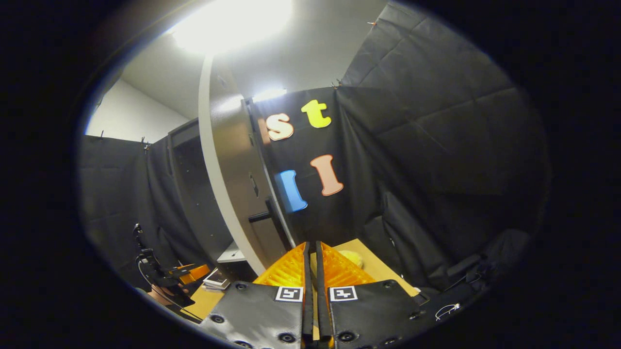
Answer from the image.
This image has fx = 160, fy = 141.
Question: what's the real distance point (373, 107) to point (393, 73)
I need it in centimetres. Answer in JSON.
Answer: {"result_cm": 31.2}

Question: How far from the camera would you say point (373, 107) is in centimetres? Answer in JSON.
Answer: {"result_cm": 79.2}

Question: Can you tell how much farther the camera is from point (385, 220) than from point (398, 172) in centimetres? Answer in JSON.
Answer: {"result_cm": 20.9}

